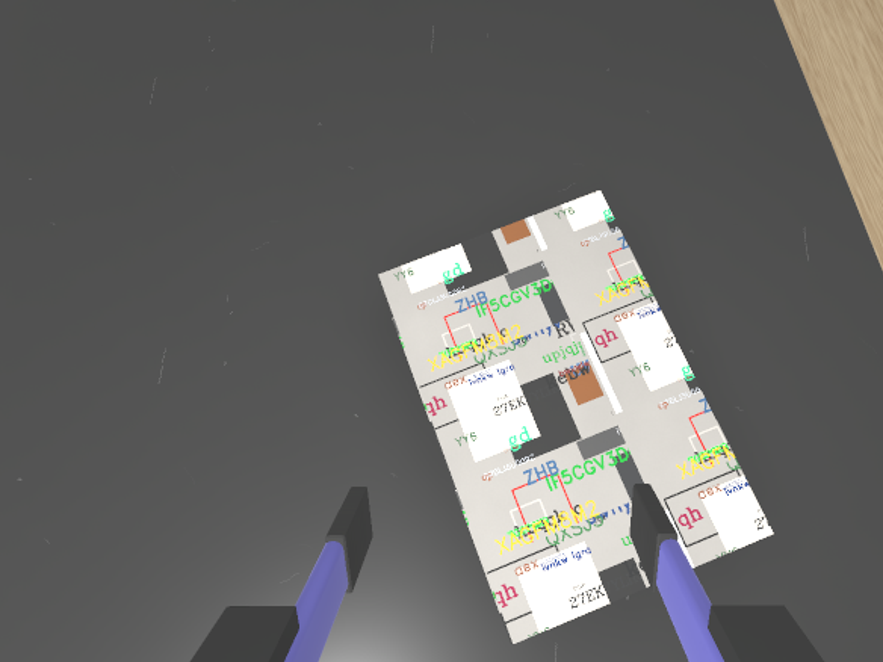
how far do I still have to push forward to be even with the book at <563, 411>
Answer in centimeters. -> Around 6.8 cm forward.
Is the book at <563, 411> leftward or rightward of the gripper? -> Pretty sure it's right.
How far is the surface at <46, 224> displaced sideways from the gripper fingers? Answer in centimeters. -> Should be 27.0 cm left.
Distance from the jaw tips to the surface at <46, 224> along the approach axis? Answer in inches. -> Something like 6.0 in.
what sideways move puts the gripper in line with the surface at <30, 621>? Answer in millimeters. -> From here, 231 mm left.
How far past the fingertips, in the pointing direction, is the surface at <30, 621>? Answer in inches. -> Approx. 1.7 in.
